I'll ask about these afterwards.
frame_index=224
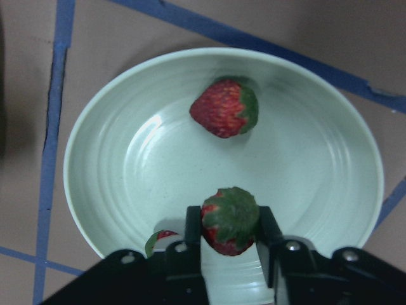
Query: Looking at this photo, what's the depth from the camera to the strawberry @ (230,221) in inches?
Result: 5.1
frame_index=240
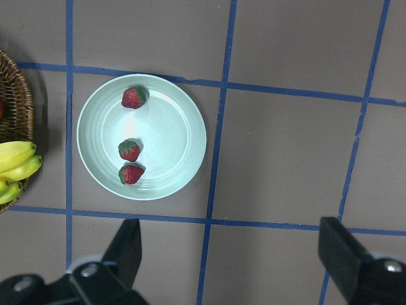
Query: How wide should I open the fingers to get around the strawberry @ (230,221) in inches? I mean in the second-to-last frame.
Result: 1.0
